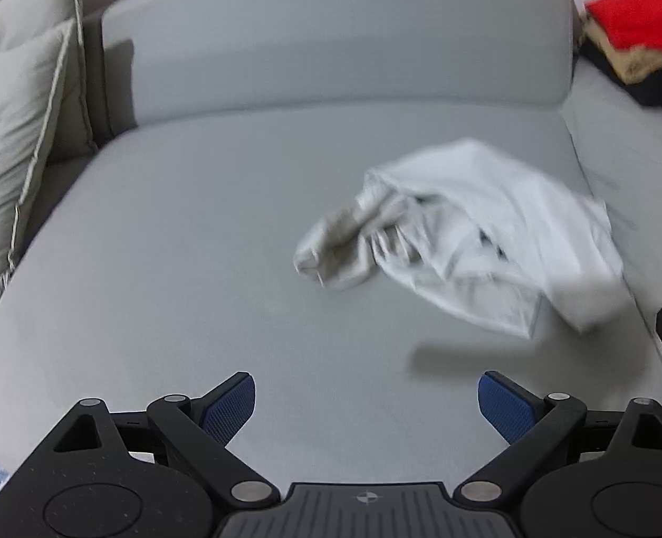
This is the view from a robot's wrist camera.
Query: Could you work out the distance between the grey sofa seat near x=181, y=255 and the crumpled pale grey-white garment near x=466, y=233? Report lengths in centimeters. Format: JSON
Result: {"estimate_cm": 28}
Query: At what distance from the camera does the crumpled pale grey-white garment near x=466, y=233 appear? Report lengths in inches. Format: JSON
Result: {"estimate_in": 14}
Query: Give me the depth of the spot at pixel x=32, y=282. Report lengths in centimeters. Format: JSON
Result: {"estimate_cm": 39}
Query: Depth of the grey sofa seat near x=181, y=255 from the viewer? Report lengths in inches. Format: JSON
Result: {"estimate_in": 15}
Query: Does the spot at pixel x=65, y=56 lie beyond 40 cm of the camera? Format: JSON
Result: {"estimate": true}
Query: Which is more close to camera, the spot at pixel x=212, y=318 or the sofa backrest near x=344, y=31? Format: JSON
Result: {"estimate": "spot at pixel x=212, y=318"}
